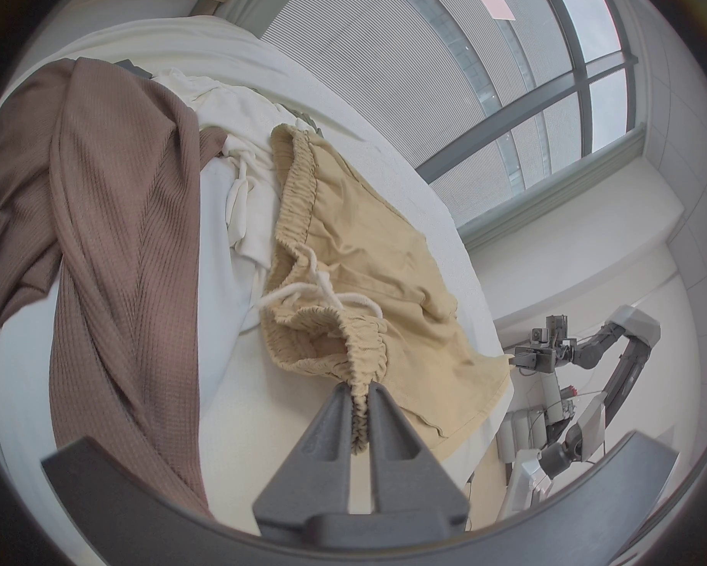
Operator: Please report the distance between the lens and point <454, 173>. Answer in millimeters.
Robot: 1302 millimeters.
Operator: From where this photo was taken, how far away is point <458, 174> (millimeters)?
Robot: 1309 millimeters.
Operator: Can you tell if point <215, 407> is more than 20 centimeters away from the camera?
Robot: No.
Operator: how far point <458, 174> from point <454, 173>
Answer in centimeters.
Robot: 3.8 centimeters.
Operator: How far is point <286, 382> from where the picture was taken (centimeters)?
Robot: 14.2 centimeters.
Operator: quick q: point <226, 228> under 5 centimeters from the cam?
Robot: No.
